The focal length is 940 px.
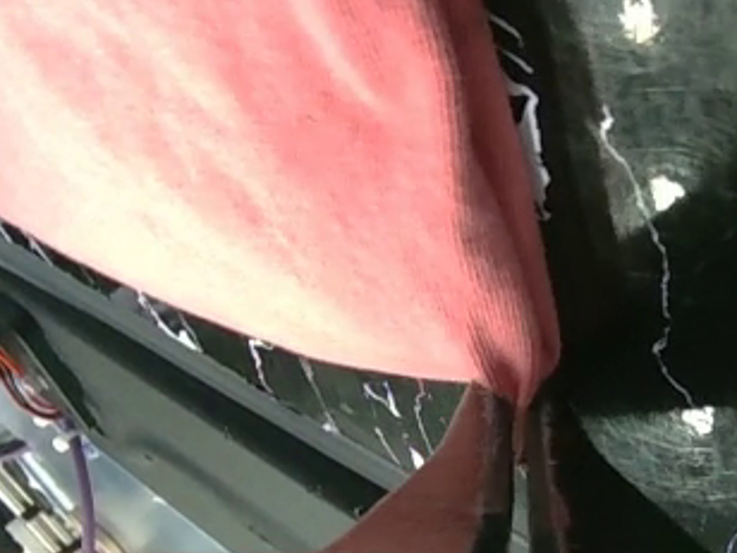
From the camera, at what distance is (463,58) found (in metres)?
0.103

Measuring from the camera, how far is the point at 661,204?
10.3 cm

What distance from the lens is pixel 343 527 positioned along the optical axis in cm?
28.4

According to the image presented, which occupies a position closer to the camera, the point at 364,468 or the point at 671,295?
the point at 671,295

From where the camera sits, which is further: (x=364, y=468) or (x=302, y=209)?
(x=364, y=468)

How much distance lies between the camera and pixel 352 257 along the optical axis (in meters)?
0.138

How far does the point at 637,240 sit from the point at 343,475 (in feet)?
0.620

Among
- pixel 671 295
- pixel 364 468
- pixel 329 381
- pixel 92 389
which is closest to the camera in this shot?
pixel 671 295

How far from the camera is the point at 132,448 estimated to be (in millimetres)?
440

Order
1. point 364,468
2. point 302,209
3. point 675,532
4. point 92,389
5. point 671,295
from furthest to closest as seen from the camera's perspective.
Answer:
point 92,389
point 364,468
point 302,209
point 671,295
point 675,532

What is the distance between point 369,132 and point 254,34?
0.020 metres

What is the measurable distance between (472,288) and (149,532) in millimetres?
507

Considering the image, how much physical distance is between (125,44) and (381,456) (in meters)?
0.115

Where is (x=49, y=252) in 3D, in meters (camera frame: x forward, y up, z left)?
(0.348, 0.008, 0.109)

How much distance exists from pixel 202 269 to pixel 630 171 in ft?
0.329

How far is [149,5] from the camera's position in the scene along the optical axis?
0.136 meters

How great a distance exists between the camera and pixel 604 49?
0.095 meters

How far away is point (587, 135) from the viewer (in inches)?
4.12

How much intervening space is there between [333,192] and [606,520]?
0.063m

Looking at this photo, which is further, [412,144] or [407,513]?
[412,144]

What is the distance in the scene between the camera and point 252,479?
0.326 m

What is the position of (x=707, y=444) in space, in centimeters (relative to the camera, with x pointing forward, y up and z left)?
(12.4, -2.3, -4.7)

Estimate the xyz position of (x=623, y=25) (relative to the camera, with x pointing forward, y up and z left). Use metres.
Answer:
(0.091, 0.025, -0.025)
